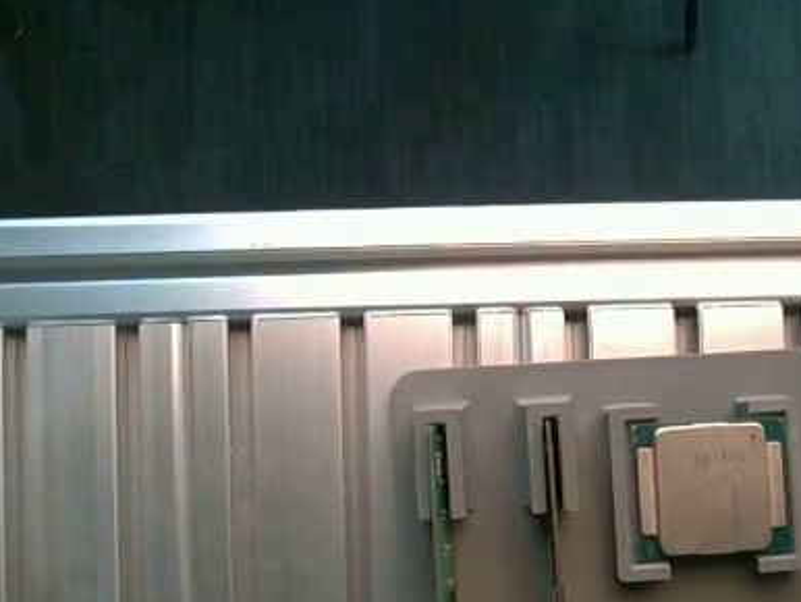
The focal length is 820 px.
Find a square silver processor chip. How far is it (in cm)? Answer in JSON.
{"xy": [714, 507], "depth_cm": 27.1}
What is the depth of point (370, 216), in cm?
29.3
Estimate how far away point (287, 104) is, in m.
1.14
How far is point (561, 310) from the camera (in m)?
0.29
